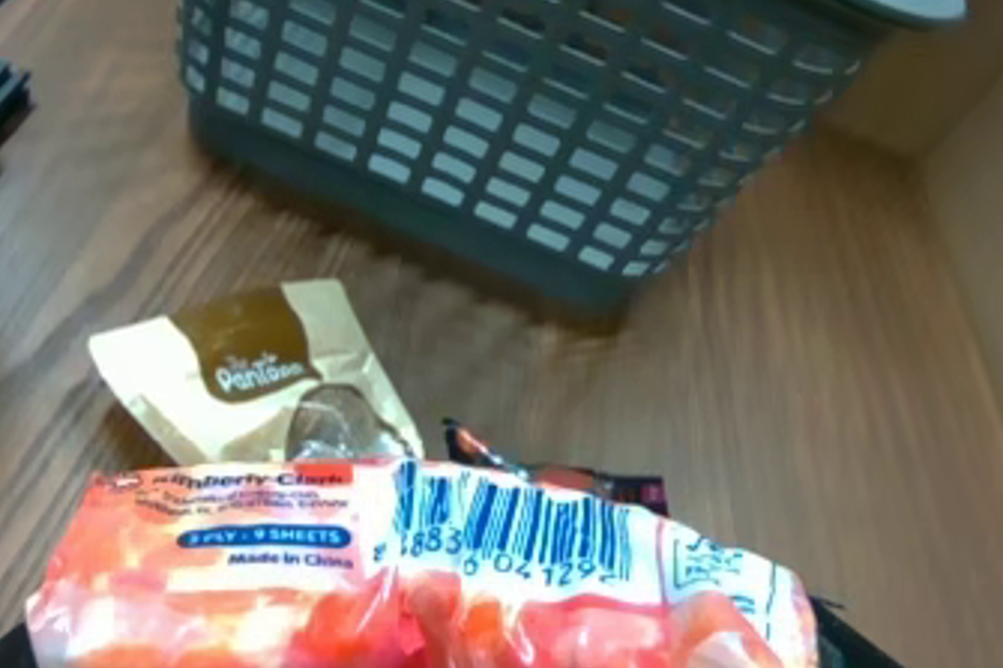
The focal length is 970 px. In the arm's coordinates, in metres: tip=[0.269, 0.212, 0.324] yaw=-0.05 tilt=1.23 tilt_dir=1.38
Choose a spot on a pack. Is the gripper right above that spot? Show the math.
Pack: pixel (390, 636)
Where the gripper would land: (437, 614)
Gap right in the image ~ -0.009 m
Gap up in the image ~ -0.009 m
Image right, in the arm's axes = (cos(yaw), sin(yaw)) = (cos(-0.05), sin(-0.05)) = (0.999, -0.050)
Image up, in the arm's axes = (-sin(yaw), cos(yaw)) = (0.050, 0.999)
Move = gap right * image right + gap up * image up = -0.009 * (0.999, -0.050) + (-0.009) * (0.050, 0.999) = (-0.009, -0.009) m
Goal = tip + move = (0.269, 0.212) + (-0.009, -0.009) = (0.260, 0.203) m
Length of the move = sqrt((-0.009)**2 + (-0.009)**2) = 0.013 m
Lined up (within 0.02 m)? 0.013 < 0.02, so yes
